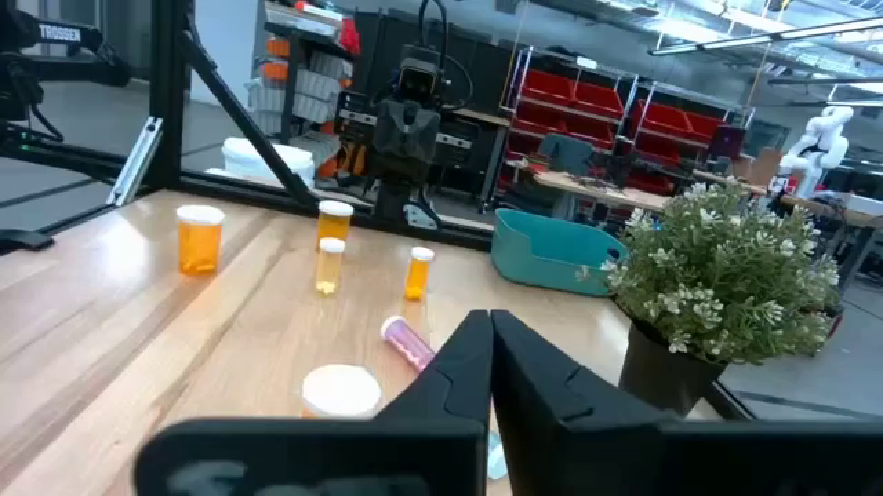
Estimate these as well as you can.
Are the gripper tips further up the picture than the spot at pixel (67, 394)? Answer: yes
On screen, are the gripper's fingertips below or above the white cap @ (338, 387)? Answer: above
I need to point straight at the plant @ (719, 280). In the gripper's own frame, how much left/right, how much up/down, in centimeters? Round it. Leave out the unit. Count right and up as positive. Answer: [+21, -9]
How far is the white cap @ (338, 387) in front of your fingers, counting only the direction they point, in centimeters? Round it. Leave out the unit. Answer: 12
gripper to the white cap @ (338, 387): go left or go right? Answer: left
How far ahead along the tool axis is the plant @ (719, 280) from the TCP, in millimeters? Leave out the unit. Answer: 223
